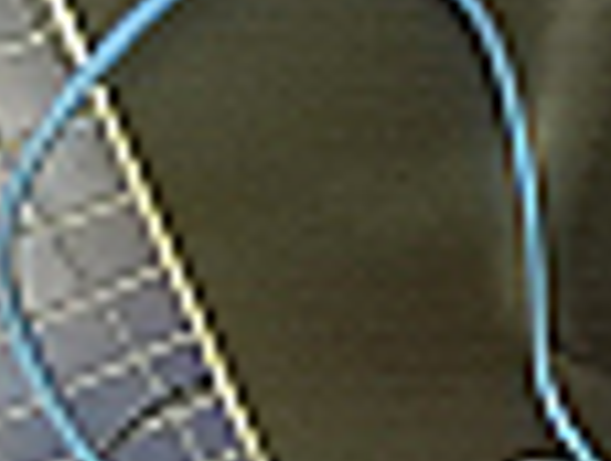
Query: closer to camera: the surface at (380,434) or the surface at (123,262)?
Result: the surface at (380,434)
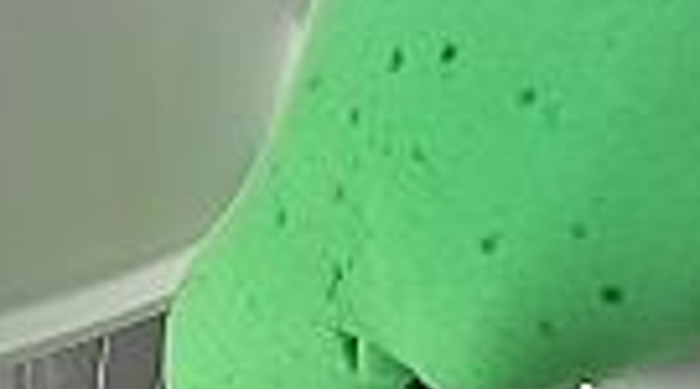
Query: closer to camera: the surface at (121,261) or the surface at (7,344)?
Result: the surface at (7,344)
